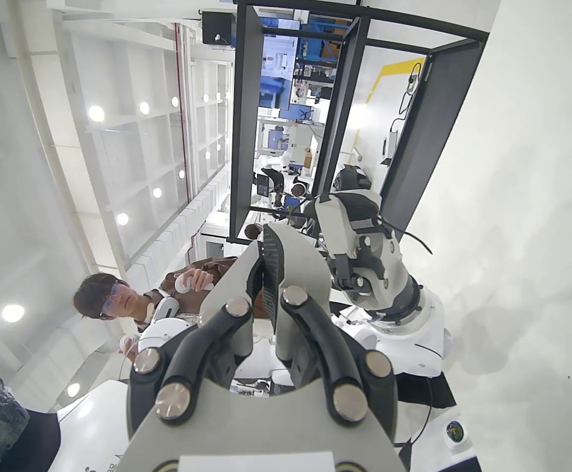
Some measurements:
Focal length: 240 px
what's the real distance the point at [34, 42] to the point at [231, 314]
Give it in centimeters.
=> about 368.3 centimeters
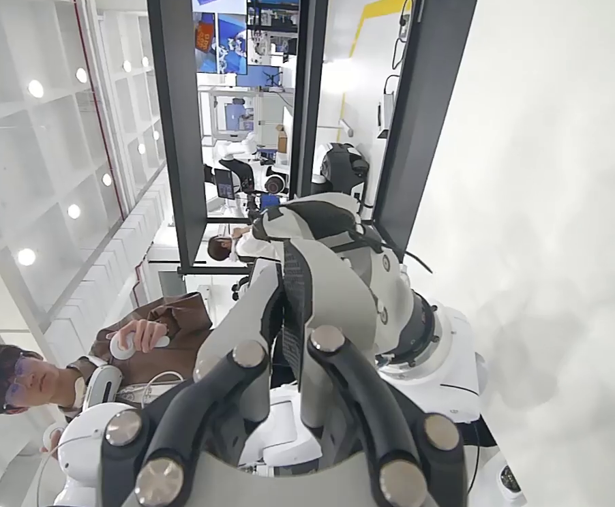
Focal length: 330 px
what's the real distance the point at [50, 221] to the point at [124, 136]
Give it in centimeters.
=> about 157.2 centimeters
